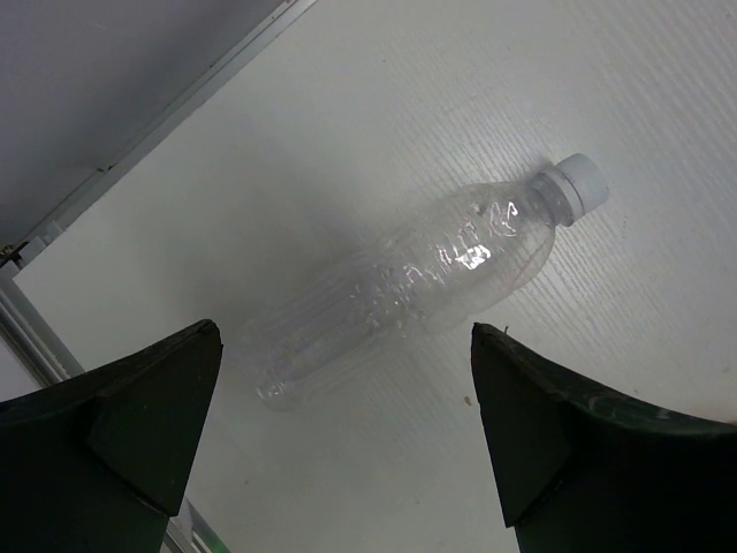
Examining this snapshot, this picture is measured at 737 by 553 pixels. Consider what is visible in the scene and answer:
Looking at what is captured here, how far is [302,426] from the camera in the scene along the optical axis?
0.998 feet

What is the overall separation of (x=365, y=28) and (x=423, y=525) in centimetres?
31.9

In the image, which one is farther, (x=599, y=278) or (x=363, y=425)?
(x=363, y=425)

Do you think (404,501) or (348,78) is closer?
(348,78)

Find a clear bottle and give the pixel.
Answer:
(426, 278)

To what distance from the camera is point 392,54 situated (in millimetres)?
263

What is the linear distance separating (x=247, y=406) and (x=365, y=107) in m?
0.21

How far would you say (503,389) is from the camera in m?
0.11

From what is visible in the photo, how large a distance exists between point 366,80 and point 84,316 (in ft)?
0.81

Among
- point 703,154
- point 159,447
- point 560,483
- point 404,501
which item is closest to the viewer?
point 560,483

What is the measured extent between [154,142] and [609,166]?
278mm

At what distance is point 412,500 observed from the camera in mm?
303

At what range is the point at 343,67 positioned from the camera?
267mm

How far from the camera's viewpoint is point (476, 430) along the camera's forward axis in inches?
11.43

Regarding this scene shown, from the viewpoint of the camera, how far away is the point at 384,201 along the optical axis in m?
0.28

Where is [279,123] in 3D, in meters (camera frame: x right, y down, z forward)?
(-0.049, -0.096, 0.276)

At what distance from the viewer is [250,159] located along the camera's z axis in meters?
0.28

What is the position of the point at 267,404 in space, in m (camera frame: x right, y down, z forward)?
(-0.062, 0.084, 0.305)
